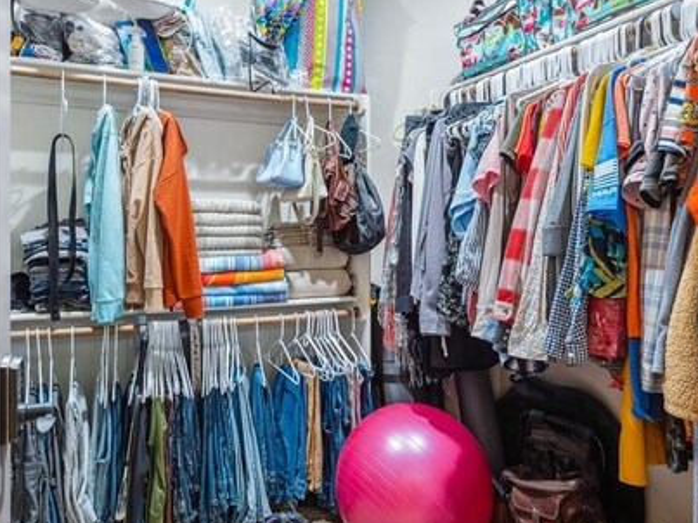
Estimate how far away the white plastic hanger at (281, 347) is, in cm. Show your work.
Edges: (279, 314), (292, 377)
Real size ≈ 30.7 cm
Size in pixels = √((292 − 279)² + (377 − 314)²) = 64 px
Focal length ≈ 520 px
Depth = focal length × real size ÷ size in pixels = 520 × 30.7 ÷ 64 = 249.4 cm
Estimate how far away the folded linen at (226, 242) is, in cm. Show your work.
Edges: (196, 244), (263, 243)
Real size ≈ 30.6 cm
Size in pixels = √((263 − 196)² + (244 − 243)²) = 67 px
Depth = focal length × real size ÷ size in pixels = 520 × 30.6 ÷ 67 = 237.5 cm
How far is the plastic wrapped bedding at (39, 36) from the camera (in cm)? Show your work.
Edges: (15, 3), (64, 60)
Real size ≈ 29.5 cm
Size in pixels = √((64 − 15)² + (60 − 3)²) = 75 px
Depth = focal length × real size ÷ size in pixels = 520 × 29.5 ÷ 75 = 204.5 cm
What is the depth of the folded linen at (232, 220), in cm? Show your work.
Edges: (194, 220), (262, 220)
Real size ≈ 31.2 cm
Size in pixels = 262 − 194 = 68 px
Depth = focal length × real size ÷ size in pixels = 520 × 31.2 ÷ 68 = 238.6 cm
